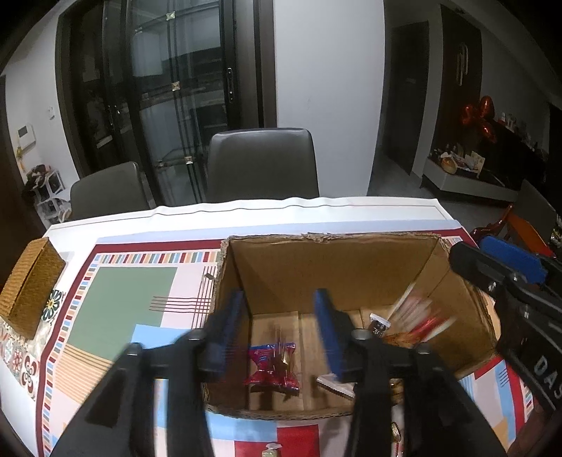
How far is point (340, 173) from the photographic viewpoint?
1259 millimetres

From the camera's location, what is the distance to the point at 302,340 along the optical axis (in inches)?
10.20

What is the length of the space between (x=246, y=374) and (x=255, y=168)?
0.65 m

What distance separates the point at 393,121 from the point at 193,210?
3.20 m

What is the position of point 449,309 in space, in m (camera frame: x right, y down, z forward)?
(0.183, 0.075, 0.169)

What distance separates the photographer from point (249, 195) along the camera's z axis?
0.75m

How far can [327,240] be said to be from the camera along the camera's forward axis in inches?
7.71

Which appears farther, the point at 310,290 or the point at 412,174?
the point at 412,174

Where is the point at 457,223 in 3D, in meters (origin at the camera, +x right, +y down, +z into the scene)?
(0.502, -0.044, 0.450)

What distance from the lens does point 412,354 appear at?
66 mm

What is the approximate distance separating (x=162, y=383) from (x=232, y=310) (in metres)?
0.23

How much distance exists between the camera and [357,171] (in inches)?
49.01

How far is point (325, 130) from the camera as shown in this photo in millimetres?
1072

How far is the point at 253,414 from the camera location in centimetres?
9.1

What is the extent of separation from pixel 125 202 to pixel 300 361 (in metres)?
0.68

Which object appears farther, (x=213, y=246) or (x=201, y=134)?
(x=201, y=134)

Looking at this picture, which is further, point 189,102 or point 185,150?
point 185,150
